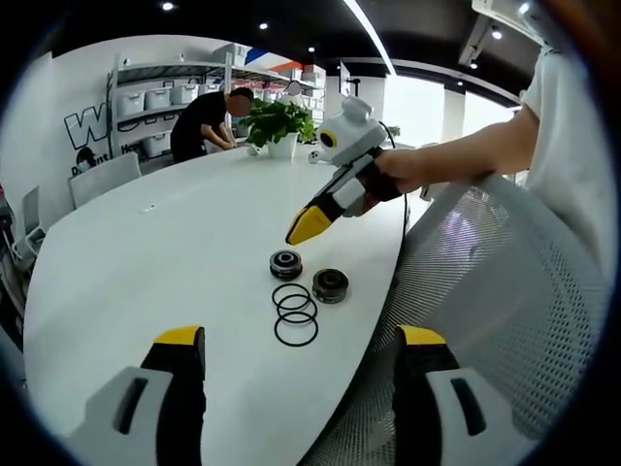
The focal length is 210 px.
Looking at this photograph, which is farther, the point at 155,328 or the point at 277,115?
the point at 277,115

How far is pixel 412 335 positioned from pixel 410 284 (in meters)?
0.190

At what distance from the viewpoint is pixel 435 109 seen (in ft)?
12.424

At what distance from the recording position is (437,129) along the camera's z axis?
3992mm

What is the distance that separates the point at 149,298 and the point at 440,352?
30.6 cm

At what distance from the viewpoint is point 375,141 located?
0.218 metres

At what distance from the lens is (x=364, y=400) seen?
0.133m

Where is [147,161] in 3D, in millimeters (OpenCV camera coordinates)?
(-1683, -783, 1576)

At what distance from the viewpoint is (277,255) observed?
0.267 metres

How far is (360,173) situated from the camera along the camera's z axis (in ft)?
0.712

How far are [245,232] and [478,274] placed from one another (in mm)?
354

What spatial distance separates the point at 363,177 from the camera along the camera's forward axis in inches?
8.65

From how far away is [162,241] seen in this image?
12.53 inches

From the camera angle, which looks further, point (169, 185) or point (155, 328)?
point (169, 185)

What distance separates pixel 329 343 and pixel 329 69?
6.405 m

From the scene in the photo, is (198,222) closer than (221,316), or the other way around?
(221,316)

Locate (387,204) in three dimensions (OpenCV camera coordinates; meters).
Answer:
(0.205, -0.079, 0.486)
